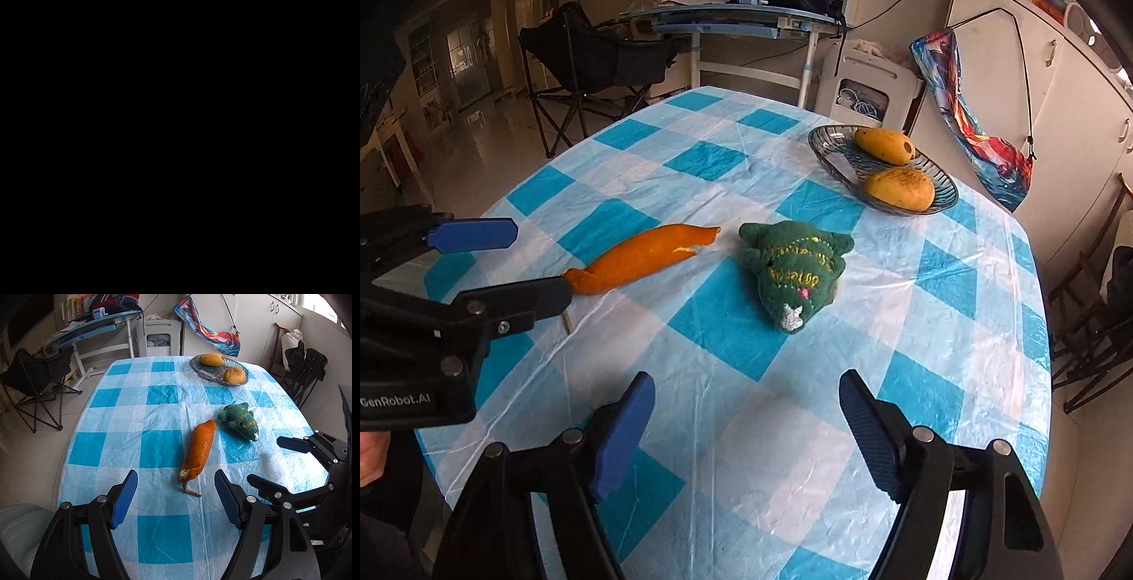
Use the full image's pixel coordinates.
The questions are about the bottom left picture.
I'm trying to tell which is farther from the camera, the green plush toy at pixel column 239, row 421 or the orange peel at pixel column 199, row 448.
the green plush toy
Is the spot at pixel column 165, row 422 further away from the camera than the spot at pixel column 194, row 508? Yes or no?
yes
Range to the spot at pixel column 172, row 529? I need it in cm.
roughly 11.5 cm
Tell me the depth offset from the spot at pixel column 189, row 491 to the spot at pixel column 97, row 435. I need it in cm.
roughly 4.0 cm
